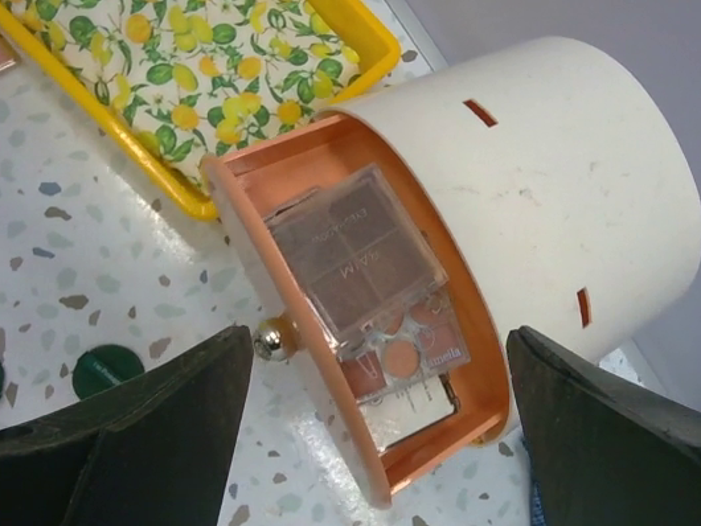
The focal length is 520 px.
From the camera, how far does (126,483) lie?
0.079 meters

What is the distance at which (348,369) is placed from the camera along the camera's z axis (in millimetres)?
244

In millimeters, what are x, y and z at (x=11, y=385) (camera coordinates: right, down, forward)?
(-256, 93, 403)

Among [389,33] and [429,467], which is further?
[389,33]

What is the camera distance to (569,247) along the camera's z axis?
254 mm

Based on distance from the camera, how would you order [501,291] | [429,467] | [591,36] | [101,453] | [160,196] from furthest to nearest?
[160,196], [591,36], [429,467], [501,291], [101,453]

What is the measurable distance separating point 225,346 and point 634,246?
0.235 m

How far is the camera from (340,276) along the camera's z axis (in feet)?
0.777

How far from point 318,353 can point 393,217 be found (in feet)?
0.247

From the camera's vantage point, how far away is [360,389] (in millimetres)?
244

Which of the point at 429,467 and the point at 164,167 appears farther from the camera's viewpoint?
the point at 164,167

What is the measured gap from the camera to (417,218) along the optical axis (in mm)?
268

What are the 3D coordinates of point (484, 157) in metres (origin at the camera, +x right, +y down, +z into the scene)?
(0.066, -0.052, 0.253)

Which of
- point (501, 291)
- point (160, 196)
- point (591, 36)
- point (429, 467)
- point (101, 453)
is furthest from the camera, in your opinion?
point (160, 196)

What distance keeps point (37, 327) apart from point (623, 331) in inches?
16.56

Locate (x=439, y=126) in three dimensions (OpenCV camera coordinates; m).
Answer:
(0.045, -0.068, 0.259)

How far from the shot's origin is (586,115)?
276 mm

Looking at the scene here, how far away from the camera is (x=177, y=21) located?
452mm

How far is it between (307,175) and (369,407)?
136mm

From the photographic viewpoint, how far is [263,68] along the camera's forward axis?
0.474 metres

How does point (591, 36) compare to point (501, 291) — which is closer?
point (501, 291)

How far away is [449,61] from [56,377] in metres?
0.482

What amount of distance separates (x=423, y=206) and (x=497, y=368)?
0.301ft
